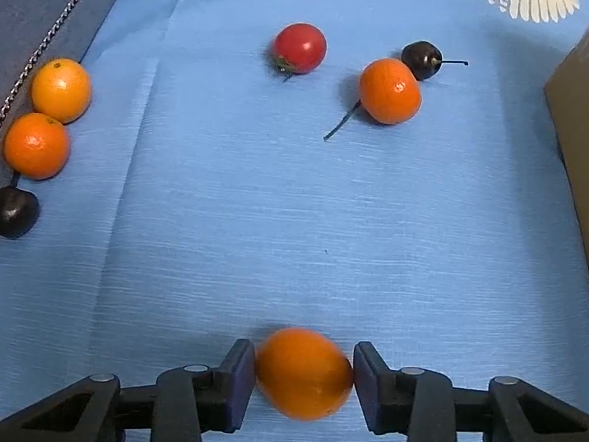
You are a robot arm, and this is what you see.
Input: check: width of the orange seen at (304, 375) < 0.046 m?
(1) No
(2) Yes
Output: 2
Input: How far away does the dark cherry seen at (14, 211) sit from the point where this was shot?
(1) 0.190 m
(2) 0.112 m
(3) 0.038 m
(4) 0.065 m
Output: 1
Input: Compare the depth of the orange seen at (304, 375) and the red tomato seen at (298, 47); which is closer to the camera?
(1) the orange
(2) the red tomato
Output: 1
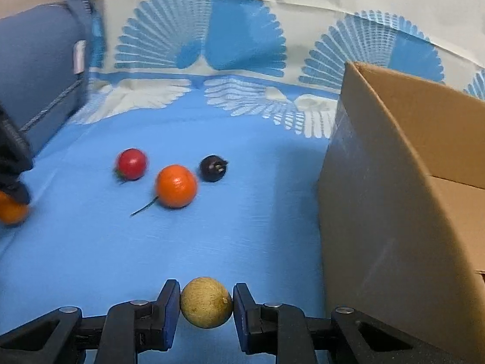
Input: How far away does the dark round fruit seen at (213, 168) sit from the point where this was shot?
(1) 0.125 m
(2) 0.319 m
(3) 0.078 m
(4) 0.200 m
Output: 2
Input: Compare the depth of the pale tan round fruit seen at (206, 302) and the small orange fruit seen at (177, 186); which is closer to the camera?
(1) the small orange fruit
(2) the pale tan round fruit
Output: 2
